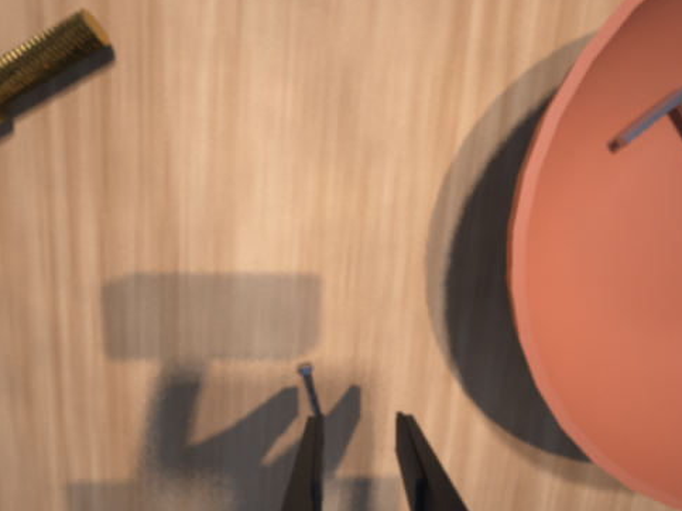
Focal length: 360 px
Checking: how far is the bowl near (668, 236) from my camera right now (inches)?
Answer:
4.7 inches.
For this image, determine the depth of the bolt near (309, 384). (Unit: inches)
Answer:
4.9 inches.
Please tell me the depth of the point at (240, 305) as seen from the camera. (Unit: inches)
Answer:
4.9 inches.
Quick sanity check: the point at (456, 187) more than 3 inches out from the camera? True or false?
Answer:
True.
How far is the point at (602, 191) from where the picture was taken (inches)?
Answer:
4.6 inches.
